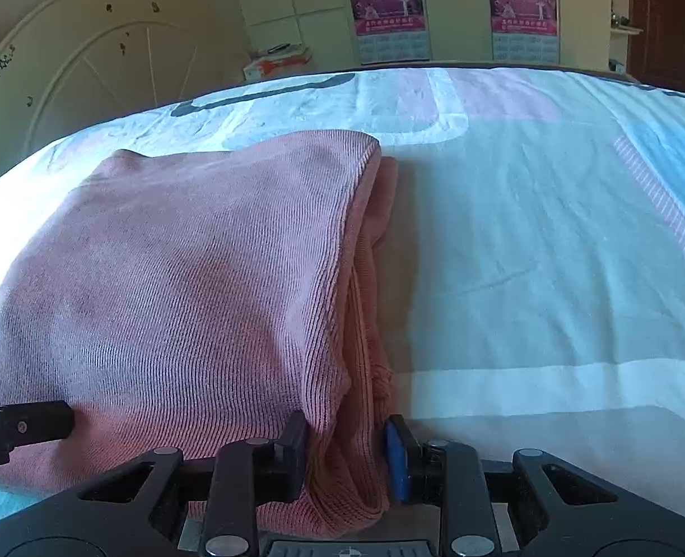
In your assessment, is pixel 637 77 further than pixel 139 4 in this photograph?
Yes

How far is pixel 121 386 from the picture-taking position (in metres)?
0.15

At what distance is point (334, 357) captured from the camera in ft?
0.43

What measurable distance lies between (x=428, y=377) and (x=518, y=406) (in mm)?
38

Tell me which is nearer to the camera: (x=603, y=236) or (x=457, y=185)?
(x=603, y=236)

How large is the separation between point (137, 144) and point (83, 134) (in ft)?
0.71

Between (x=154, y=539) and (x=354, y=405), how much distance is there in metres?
0.09

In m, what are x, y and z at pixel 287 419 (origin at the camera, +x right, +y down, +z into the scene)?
(-0.018, 0.044, 0.127)

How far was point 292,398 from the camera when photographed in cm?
13.0

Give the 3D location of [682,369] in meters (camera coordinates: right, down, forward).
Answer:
(0.149, 0.035, 0.136)

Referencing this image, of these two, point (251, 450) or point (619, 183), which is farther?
point (619, 183)

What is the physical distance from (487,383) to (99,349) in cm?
16.8

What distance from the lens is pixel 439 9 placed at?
1910mm

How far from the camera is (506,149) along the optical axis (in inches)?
11.44

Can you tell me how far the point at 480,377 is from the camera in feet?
0.52

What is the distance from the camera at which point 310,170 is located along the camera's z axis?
0.823 feet

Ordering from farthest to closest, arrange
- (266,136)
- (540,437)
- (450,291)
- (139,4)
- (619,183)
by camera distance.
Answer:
(139,4) > (266,136) > (619,183) > (450,291) > (540,437)

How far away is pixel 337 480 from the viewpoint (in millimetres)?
114

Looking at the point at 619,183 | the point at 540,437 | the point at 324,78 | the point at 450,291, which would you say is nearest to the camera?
the point at 540,437

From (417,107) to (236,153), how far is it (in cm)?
17.9

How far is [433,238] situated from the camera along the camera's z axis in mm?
226

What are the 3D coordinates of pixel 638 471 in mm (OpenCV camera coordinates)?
(107, 66, 111)

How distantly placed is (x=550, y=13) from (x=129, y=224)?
2.50 metres
